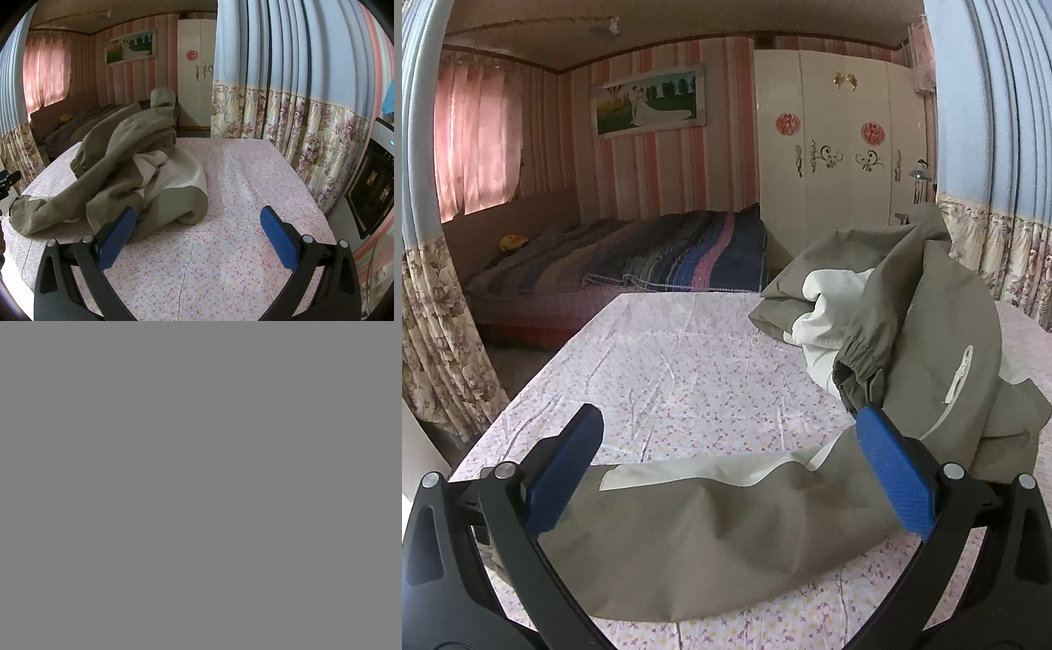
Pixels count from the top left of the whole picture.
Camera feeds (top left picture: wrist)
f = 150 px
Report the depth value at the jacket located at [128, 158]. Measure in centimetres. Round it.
approximately 29 cm
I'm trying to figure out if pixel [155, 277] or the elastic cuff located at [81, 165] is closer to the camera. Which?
pixel [155, 277]
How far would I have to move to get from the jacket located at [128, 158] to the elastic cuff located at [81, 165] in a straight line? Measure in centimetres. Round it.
approximately 13 cm
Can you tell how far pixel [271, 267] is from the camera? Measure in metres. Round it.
approximately 0.18 m
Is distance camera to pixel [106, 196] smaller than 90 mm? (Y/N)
N
